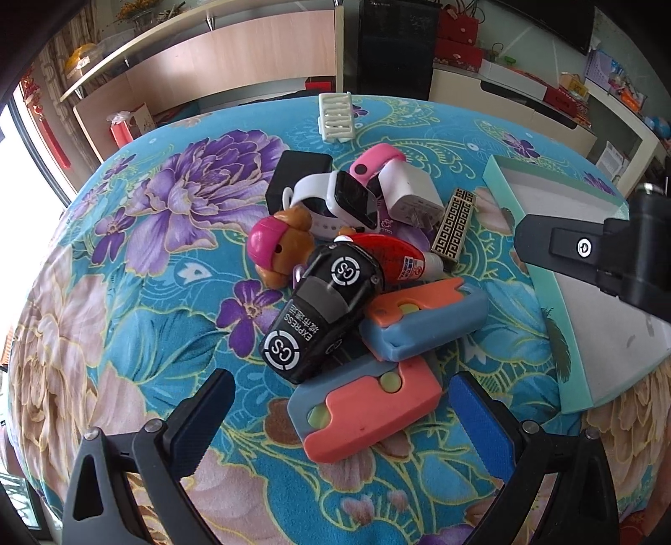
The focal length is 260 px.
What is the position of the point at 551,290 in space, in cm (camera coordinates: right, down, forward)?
(14.2, -0.3, 13.0)

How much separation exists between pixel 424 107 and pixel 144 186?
15.00 inches

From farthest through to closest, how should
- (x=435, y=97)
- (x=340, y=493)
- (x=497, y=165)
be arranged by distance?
(x=435, y=97), (x=497, y=165), (x=340, y=493)

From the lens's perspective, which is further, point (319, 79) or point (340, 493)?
point (319, 79)

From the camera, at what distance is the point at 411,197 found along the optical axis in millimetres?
159

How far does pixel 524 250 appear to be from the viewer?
0.078 m

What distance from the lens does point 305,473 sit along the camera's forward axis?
0.107 m

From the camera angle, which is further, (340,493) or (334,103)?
(334,103)

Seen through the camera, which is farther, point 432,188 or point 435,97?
point 435,97

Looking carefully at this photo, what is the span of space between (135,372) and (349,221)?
17.2 centimetres

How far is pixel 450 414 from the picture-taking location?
12.0 centimetres

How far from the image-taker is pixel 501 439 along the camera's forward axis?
0.199 feet

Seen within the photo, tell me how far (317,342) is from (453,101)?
4.615 ft

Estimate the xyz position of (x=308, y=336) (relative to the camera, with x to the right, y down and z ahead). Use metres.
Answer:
(-0.013, 0.016, 0.102)

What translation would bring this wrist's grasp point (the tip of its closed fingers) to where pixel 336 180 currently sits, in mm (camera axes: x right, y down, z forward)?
(-2, -102, 9)

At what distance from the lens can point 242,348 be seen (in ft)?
0.449

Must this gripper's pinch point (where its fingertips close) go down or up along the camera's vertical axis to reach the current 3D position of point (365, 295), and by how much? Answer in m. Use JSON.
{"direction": "up", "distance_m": 0.035}

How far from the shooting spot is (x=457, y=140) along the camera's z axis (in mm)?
244

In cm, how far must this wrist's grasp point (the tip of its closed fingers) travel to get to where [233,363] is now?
6.0

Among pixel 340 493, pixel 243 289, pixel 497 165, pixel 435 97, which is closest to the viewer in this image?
pixel 340 493

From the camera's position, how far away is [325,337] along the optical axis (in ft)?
0.339

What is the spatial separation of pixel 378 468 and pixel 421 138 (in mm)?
305

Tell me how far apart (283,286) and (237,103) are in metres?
1.680

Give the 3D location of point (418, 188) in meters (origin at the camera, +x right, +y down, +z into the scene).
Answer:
(0.055, -0.075, 0.163)

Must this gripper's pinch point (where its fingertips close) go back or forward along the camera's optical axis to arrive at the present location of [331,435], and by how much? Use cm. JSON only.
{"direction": "back", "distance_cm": 3.0}

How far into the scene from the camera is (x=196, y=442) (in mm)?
70

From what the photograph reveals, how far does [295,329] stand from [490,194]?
222 millimetres
